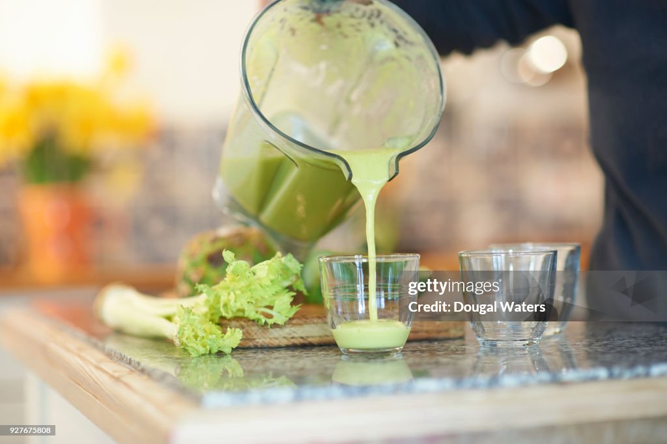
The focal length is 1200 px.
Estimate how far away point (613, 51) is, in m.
1.233
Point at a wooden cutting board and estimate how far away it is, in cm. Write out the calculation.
Pixel: (322, 334)
Opposite edges: (224, 325), (462, 328)
Size in the image = sqrt((462 - 224)^2 + (328 - 325)^2) = 238 px
Physical size: about 20.6 cm
Depth = focal length * physical size / size in the image = 1200 * 20.6 / 238 = 103.9 cm
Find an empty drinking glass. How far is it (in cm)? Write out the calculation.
Pixel: (508, 295)
Opposite edges: (504, 251), (512, 345)
Size in the image = sqrt((512 - 504)^2 + (345 - 251)^2) = 94 px
Physical size: about 7.5 cm
Depth = focal length * physical size / size in the image = 1200 * 7.5 / 94 = 95.7 cm
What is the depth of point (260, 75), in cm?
110.4
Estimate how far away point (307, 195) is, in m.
1.100
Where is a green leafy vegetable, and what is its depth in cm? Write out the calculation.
Pixel: (207, 306)
Opposite edges: (107, 325), (303, 288)
Size in the image = sqrt((303 - 107)^2 + (325 - 288)^2) = 199 px
Physical size: about 16.9 cm
Depth = focal length * physical size / size in the image = 1200 * 16.9 / 199 = 101.9 cm
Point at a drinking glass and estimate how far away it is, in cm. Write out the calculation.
Pixel: (357, 301)
Opposite edges: (362, 255), (376, 352)
Size in the image = sqrt((376 - 362)^2 + (352 - 255)^2) = 98 px
Physical size: about 7.7 cm
Depth = focal length * physical size / size in the image = 1200 * 7.7 / 98 = 94.3 cm
